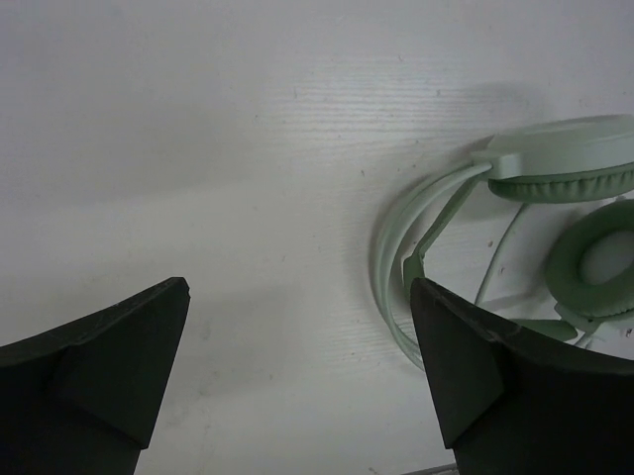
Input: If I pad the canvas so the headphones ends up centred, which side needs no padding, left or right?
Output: left
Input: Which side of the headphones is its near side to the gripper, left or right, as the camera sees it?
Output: left
